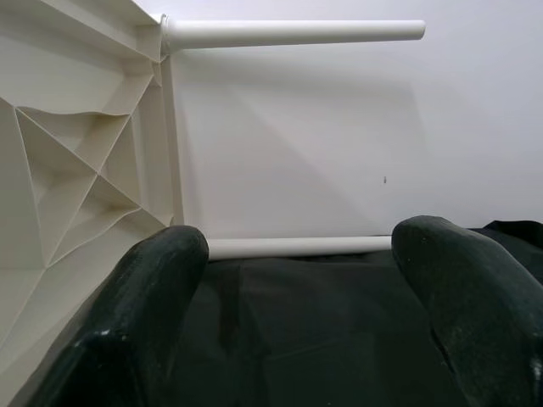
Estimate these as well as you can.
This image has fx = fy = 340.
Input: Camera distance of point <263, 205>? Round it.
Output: 59 centimetres.
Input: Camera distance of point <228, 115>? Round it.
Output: 53 centimetres.
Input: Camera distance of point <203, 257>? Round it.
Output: 9 centimetres.
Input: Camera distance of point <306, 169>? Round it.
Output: 58 centimetres.
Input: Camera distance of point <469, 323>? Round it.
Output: 7 centimetres.
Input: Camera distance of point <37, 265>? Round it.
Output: 20 centimetres.
